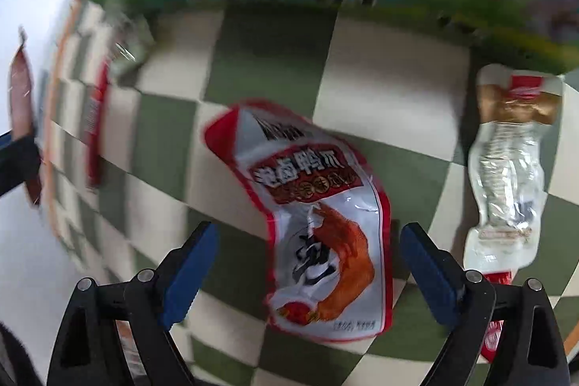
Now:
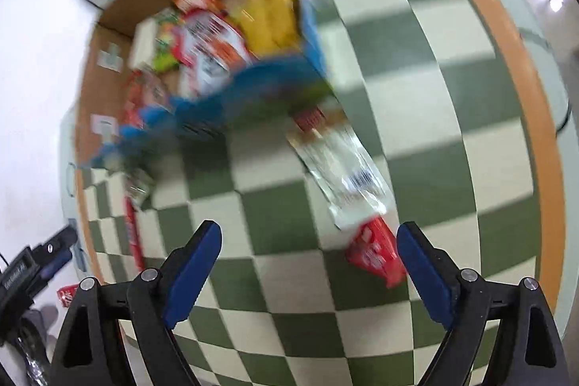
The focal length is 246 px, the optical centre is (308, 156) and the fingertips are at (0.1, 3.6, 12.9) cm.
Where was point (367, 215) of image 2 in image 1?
[504, 266]
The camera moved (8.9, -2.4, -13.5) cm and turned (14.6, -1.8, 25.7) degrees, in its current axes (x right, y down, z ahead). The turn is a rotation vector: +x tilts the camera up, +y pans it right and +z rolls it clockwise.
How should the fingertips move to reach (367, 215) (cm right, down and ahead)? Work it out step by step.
In image 1: (504, 266)
Lens distortion: too large to triangulate
Depth by eye ≈ 22.2 cm
Right of the camera ≈ 5.6 cm
Down from the camera ≈ 5.5 cm
From the fingertips = (right, down, depth) - fingertips = (5.6, 5.5, 22.2) - (0.1, 3.6, 12.9) = (5.5, 1.9, 9.3) cm
Between the fingers? no
